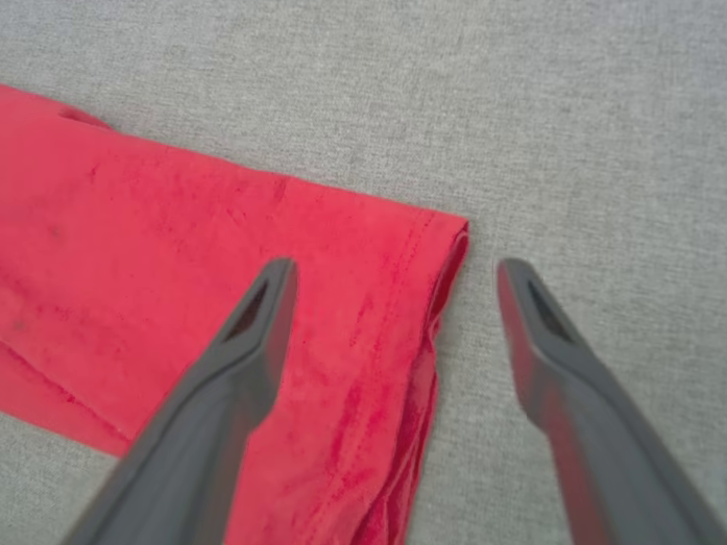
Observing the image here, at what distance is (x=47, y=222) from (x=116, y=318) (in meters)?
0.056

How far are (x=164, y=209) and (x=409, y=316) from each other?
110 mm

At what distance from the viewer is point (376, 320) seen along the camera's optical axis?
0.589 feet

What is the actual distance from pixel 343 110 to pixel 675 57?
128 mm

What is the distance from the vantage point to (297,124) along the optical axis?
0.211 metres

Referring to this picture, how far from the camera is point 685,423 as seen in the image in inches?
6.11

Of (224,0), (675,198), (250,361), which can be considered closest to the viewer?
(250,361)

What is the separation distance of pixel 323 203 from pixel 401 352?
0.063 m

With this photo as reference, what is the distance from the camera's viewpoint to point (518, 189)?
0.182 meters

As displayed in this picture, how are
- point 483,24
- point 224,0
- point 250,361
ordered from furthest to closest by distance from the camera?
point 224,0 > point 483,24 > point 250,361

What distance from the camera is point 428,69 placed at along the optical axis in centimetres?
20.2

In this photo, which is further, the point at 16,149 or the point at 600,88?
the point at 16,149

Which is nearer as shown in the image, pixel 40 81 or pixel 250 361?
pixel 250 361

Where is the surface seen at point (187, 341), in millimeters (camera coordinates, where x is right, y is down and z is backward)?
(-67, 26, -200)

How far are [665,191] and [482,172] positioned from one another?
0.063 m

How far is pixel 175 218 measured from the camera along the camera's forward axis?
20.8 centimetres

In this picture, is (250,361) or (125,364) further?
(125,364)

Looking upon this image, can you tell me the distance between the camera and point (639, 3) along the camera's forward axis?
0.186 meters

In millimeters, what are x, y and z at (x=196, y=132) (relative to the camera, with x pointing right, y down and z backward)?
(-73, -62, -224)

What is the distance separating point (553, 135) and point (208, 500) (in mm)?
166

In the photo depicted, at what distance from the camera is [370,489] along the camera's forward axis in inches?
6.74

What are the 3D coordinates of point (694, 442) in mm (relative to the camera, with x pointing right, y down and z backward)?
(102, 53, -154)

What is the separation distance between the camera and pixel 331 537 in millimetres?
172
